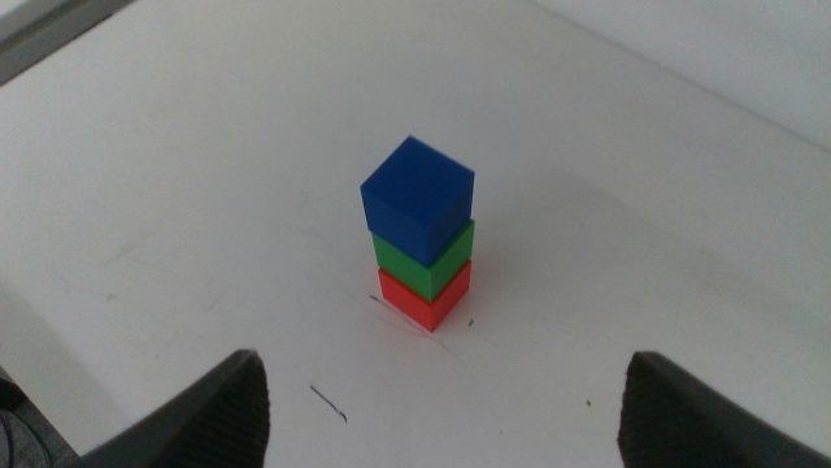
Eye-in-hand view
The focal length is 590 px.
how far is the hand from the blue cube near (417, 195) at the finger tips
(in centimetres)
About 22.9 cm.
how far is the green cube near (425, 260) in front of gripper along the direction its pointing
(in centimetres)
About 23.6 cm.
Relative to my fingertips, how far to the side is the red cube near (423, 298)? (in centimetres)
0.2 cm left.
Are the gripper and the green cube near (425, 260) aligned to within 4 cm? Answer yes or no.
No.
